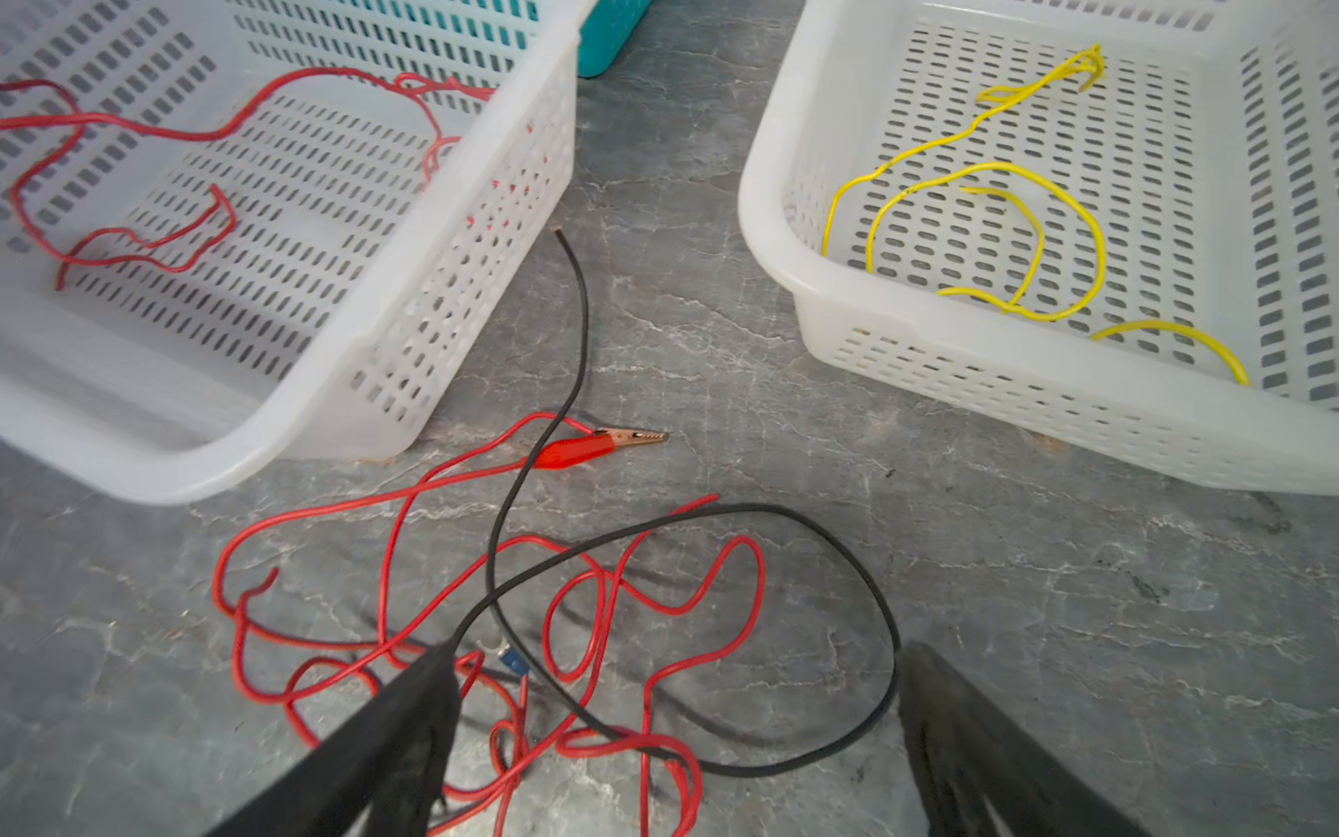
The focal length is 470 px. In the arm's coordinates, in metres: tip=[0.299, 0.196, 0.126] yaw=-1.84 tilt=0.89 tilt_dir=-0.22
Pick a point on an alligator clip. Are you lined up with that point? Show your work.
Alligator clip: at (569, 451)
Spot straight below the gripper: (690, 645)
Gap right in the image ≈ -0.053 m
Gap up in the image ≈ 0.077 m
Image right, in the arm's axes = (cos(yaw), sin(yaw)) = (cos(-1.84), sin(-1.84)) = (-0.266, -0.964)
Image up, in the arm's axes = (-sin(yaw), cos(yaw)) = (0.964, -0.266)
Move = gap right * image right + gap up * image up = -0.053 * (-0.266, -0.964) + 0.077 * (0.964, -0.266) = (0.088, 0.031) m
Target = tip + move = (0.299, 0.196) + (0.088, 0.031) = (0.387, 0.227) m
Length of the move = sqrt(0.088^2 + 0.031^2) = 0.093 m
Lined up (within 0.02 m)? 0.093 >= 0.02, so no
